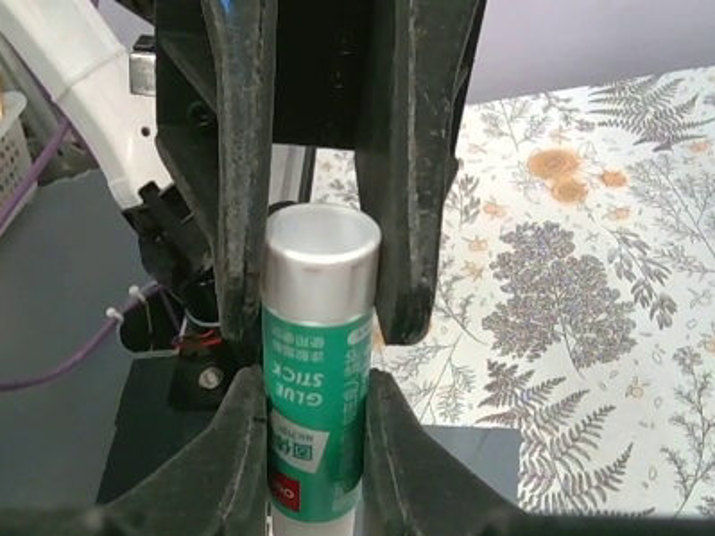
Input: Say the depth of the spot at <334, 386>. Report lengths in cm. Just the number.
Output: 11.5
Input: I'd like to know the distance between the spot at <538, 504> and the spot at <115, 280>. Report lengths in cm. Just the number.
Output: 42.9
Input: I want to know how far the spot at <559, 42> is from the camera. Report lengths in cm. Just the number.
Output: 73.6
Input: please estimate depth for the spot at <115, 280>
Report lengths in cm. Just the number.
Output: 65.3
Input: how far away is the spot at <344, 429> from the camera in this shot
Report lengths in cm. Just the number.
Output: 10.9
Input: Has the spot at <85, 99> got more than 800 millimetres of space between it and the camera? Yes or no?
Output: no
